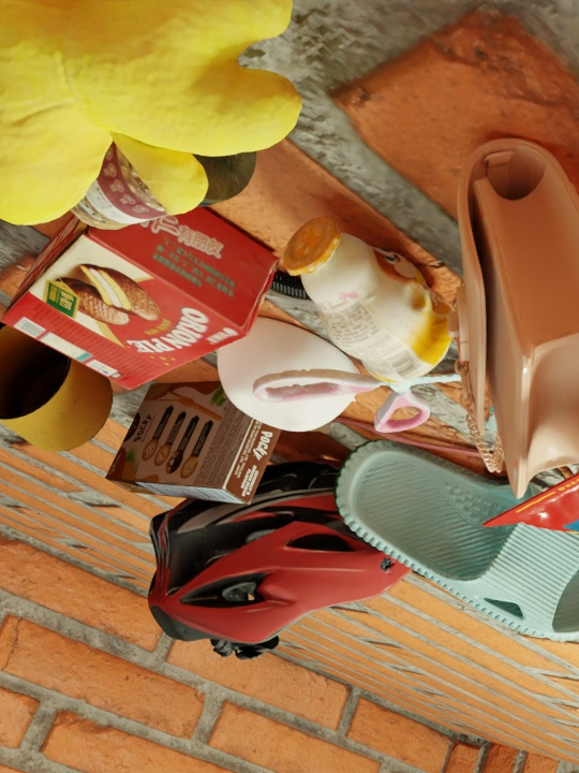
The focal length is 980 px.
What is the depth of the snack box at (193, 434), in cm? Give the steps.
Opposite edges: (133, 415), (261, 474)
Real size parallel to the image plane: about 12.6 cm
Apparent size = sqrt((261 - 133)^2 + (474 - 415)^2) = 141 px
Distance from the camera = focal length * real size / apparent size = 980 * 12.6 / 141 = 87.6 cm
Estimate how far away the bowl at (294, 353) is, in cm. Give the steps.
Opposite edges: (217, 369), (357, 369)
Real size parallel to the image plane: about 10.6 cm
Apparent size = 357 - 217 = 140 px
Distance from the camera = focal length * real size / apparent size = 980 * 10.6 / 140 = 74.2 cm
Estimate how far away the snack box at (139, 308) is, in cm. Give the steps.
Opposite edges: (54, 237), (245, 337)
Real size parallel to the image plane: about 14.8 cm
Apparent size = sqrt((245 - 54)^2 + (337 - 237)^2) = 216 px
Distance from the camera = focal length * real size / apparent size = 980 * 14.8 / 216 = 67.1 cm
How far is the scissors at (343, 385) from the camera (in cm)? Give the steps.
Opposite edges: (266, 375), (458, 380)
Real size parallel to the image plane: about 13.1 cm
Apparent size = sqrt((458 - 266)^2 + (380 - 375)^2) = 192 px
Distance from the camera = focal length * real size / apparent size = 980 * 13.1 / 192 = 66.9 cm
